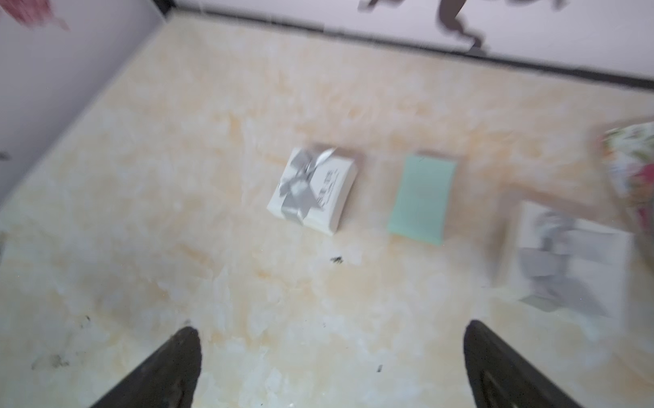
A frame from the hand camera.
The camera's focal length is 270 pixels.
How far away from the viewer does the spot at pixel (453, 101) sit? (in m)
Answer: 0.334 metres
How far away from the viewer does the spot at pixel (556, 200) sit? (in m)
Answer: 0.266 metres
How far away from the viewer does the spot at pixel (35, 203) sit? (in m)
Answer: 0.427 metres
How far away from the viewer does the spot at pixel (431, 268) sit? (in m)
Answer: 0.270 metres
